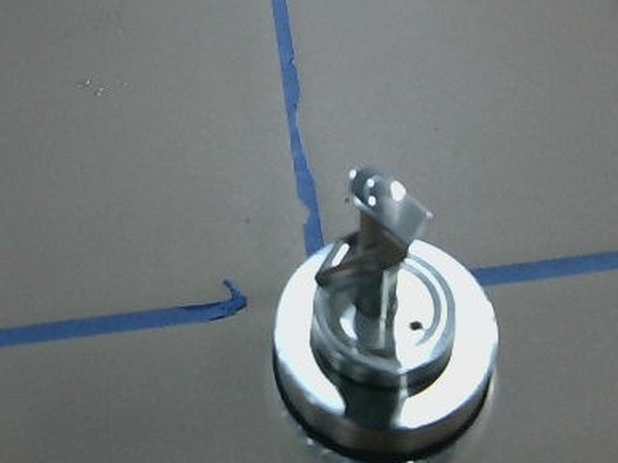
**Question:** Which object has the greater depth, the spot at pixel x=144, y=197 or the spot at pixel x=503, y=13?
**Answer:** spot at pixel x=503, y=13

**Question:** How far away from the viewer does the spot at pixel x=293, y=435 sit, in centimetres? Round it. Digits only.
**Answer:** 18

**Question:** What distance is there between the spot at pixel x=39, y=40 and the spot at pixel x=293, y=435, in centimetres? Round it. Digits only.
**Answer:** 40

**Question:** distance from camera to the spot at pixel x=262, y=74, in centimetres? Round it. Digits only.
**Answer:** 46

